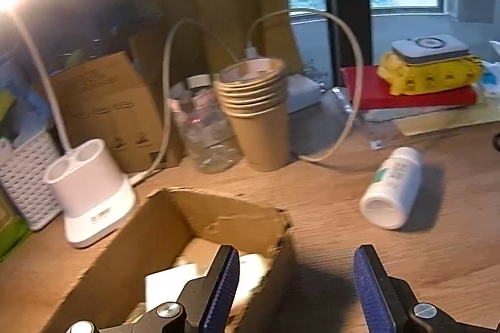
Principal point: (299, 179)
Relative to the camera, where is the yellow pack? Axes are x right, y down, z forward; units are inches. (5.2, -4.5, 13.7)
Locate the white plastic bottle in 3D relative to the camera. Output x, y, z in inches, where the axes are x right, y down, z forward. (2.9, 1.0, 9.5)
